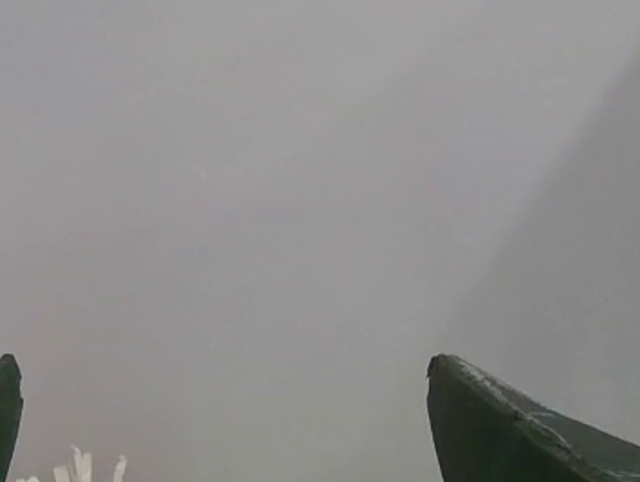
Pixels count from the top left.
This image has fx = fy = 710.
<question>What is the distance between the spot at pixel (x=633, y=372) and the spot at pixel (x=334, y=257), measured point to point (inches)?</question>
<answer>17.9 inches</answer>
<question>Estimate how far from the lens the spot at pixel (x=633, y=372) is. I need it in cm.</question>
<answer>100.0 centimeters</answer>
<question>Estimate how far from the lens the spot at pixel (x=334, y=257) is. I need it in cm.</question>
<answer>86.5 centimeters</answer>
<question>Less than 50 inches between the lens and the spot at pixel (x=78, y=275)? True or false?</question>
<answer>True</answer>
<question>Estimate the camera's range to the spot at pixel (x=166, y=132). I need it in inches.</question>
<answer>30.9 inches</answer>
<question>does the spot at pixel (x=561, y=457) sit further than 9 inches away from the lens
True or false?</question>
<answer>False</answer>
